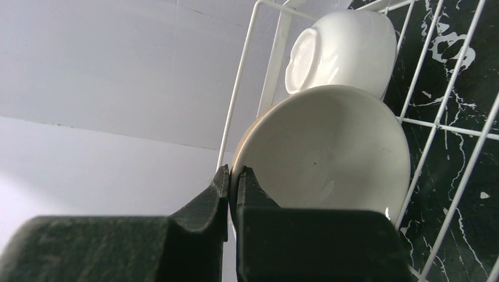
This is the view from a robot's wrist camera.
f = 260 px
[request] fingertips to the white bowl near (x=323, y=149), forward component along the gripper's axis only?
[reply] 2.2 cm
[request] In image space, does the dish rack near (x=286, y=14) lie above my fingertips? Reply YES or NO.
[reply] YES
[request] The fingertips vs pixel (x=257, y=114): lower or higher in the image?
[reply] Lower
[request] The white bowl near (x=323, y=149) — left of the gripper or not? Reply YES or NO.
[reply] NO
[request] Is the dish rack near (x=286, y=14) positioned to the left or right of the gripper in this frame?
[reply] Right
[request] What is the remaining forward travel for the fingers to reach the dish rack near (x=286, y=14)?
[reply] 19.2 cm
